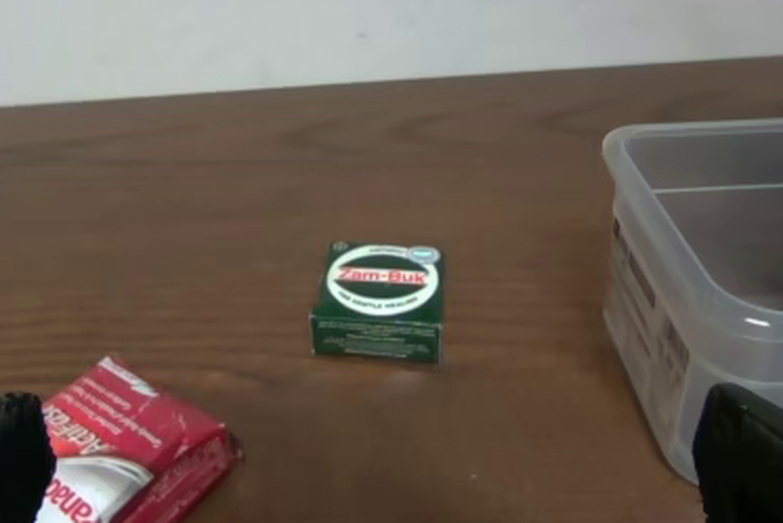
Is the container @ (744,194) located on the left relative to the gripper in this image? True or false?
false
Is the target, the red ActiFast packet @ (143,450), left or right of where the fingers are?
left
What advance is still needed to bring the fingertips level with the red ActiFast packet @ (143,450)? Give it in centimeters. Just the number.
10.9
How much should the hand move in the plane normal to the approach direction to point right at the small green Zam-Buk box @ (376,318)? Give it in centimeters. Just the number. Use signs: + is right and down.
1.0, 12.6
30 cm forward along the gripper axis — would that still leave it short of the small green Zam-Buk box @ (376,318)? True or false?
false
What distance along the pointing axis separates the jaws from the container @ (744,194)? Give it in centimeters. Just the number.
21.8
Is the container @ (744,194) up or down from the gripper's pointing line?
down
